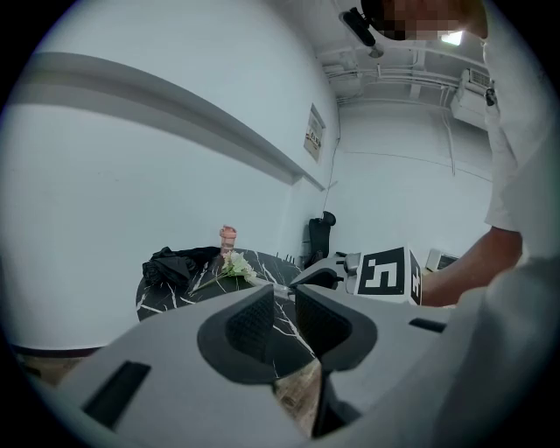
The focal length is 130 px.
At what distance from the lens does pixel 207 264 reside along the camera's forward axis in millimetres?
564

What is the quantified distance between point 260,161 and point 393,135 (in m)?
1.851

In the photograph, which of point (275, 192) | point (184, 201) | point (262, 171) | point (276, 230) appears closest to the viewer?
point (184, 201)

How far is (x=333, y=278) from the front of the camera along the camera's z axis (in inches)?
7.59

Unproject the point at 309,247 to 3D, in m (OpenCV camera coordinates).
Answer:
(0.367, 0.331, 1.713)

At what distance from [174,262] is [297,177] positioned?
1.230 metres

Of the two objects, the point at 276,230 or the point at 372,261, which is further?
the point at 276,230

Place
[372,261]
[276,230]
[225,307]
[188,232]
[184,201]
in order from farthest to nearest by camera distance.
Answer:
[276,230]
[188,232]
[184,201]
[372,261]
[225,307]

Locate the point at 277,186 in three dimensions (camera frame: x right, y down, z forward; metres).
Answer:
(-0.035, -0.322, 1.172)

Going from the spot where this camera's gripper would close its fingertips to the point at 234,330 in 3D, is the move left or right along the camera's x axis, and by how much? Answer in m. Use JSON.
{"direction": "left", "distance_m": 0.034}

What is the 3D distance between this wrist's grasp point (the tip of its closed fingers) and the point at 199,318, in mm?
76

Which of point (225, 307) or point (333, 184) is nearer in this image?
point (225, 307)

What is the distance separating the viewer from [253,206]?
993 millimetres

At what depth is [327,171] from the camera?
5.400 feet

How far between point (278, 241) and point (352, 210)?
41.06 inches

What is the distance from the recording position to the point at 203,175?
639mm

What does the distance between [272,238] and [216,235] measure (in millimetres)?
598

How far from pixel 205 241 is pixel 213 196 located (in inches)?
10.85

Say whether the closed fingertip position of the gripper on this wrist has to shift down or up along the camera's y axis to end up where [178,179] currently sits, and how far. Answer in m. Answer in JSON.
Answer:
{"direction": "up", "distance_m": 0.263}

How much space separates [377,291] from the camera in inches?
4.26

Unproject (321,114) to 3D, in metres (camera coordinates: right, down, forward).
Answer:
(0.452, -1.227, 1.218)

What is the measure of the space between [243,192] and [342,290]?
86.1cm

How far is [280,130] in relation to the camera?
0.812 meters

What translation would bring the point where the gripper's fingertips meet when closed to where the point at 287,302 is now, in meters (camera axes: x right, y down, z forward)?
(0.014, 0.246, 0.338)

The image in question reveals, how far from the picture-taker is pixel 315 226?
5.026 ft

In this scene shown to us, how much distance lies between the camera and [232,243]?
709 millimetres
